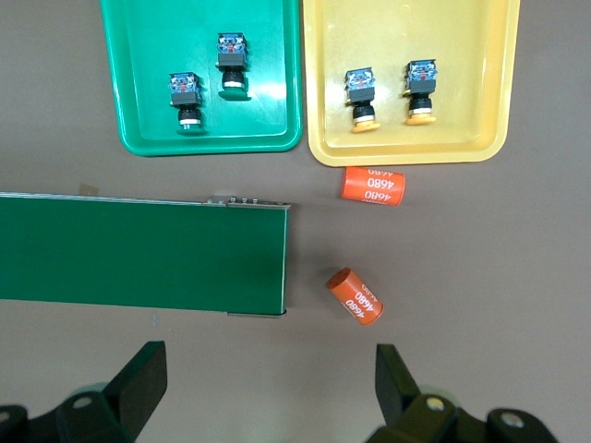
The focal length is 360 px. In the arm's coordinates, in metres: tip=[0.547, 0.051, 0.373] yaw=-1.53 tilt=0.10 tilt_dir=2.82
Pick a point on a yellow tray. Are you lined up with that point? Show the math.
Yellow tray: pixel (406, 155)
Where the gripper would land: (296, 211)
Offset right in the picture ≈ 0.153 m
Offset up in the picture ≈ 0.081 m
Picture right, in the arm's axes = (cos(yaw), sin(yaw)) = (cos(-1.53), sin(-1.53)) = (0.041, -0.999)
Picture up, in the arm's axes = (-sin(yaw), cos(yaw)) = (0.999, 0.041)
Move = offset right × picture right + offset up × picture up = 0.153 × (0.041, -0.999) + 0.081 × (0.999, 0.041) = (0.087, -0.150) m
New position = tip + move = (0.547, 0.051) + (0.087, -0.150) = (0.634, -0.099) m
Length of the move = √(0.087² + (-0.150)²) = 0.173 m
Lined up (within 0.02 m)? 0.173 ≥ 0.02, so no
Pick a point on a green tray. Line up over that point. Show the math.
Green tray: pixel (207, 146)
Where the gripper would land: (296, 211)
Offset right in the picture ≈ -0.121 m
Offset up in the picture ≈ 0.097 m
Picture right, in the arm's axes = (cos(yaw), sin(yaw)) = (cos(-1.53), sin(-1.53)) = (0.041, -0.999)
Picture up, in the arm's axes = (-sin(yaw), cos(yaw)) = (0.999, 0.041)
Move = offset right × picture right + offset up × picture up = -0.121 × (0.041, -0.999) + 0.097 × (0.999, 0.041) = (0.092, 0.125) m
New position = tip + move = (0.547, 0.051) + (0.092, 0.125) = (0.639, 0.176) m
Length of the move = √(0.092² + 0.125²) = 0.155 m
Lined up already (within 0.02 m)? 0.155 ≥ 0.02, so no
